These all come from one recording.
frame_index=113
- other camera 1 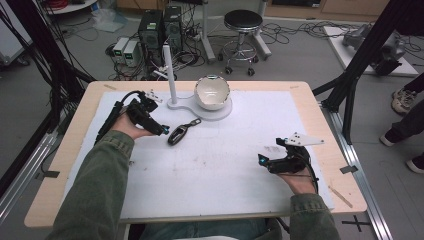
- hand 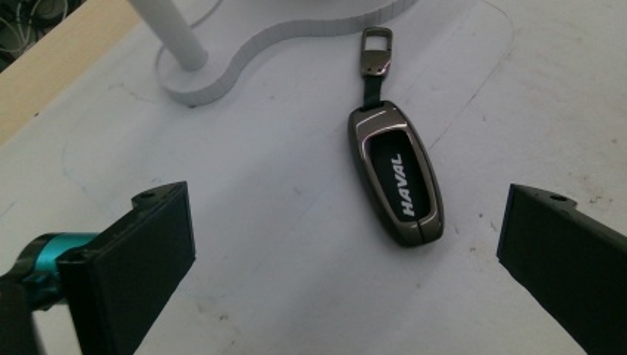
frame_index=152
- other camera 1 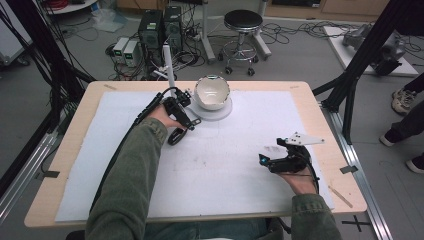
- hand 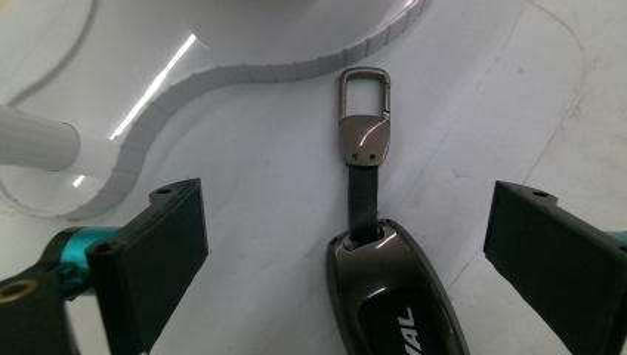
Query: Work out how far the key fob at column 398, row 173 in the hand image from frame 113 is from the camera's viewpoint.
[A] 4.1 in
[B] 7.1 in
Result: [B] 7.1 in
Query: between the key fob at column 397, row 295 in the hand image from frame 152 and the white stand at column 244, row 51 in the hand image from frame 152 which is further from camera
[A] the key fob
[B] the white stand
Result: [B] the white stand
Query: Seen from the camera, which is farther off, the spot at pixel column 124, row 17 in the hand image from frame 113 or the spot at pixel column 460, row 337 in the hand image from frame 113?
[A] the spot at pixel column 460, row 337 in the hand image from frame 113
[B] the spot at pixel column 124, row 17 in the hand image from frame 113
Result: [B] the spot at pixel column 124, row 17 in the hand image from frame 113
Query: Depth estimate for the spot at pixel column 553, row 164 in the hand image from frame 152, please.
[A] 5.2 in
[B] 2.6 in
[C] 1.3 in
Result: [A] 5.2 in
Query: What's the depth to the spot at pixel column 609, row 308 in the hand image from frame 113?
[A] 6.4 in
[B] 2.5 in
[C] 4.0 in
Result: [B] 2.5 in
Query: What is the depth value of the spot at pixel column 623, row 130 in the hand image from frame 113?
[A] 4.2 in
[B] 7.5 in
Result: [B] 7.5 in
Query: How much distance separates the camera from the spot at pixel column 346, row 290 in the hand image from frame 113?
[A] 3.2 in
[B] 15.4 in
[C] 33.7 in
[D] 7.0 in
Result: [D] 7.0 in
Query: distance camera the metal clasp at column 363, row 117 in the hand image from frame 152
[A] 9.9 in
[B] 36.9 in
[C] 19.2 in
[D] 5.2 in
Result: [D] 5.2 in
